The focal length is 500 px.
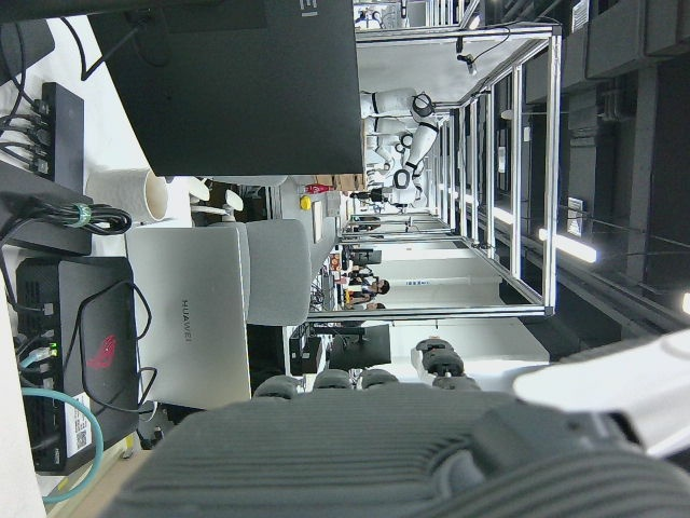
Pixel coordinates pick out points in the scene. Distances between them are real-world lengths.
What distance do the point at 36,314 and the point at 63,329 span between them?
0.117 ft

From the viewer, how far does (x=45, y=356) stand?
620 mm

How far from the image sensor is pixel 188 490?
85 mm

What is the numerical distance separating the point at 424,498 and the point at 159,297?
2.683 feet

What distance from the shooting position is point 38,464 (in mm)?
599

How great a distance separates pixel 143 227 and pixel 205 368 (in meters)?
0.26

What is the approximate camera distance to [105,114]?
0.78m

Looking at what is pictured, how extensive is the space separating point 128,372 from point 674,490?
0.80 meters

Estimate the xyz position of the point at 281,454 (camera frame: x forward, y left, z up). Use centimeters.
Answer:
(9.1, 1.2, -3.5)

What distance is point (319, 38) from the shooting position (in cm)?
59.9

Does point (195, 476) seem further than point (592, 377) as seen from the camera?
No

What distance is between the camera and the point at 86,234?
70.8 cm

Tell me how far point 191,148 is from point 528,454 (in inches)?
28.47

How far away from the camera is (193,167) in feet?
2.47

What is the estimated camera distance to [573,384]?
120mm

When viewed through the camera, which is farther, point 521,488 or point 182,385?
point 182,385

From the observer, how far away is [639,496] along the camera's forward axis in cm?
6.4

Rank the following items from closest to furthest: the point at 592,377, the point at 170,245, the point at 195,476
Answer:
1. the point at 195,476
2. the point at 592,377
3. the point at 170,245

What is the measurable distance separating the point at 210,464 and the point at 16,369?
1.744 feet

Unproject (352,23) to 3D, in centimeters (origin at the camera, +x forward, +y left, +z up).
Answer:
(58.9, -0.7, 28.2)

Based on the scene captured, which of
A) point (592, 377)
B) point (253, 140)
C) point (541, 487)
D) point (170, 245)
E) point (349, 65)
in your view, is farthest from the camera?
point (170, 245)

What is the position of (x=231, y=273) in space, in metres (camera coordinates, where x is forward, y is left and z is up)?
(0.793, 0.182, -0.017)

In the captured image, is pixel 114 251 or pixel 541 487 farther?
pixel 114 251
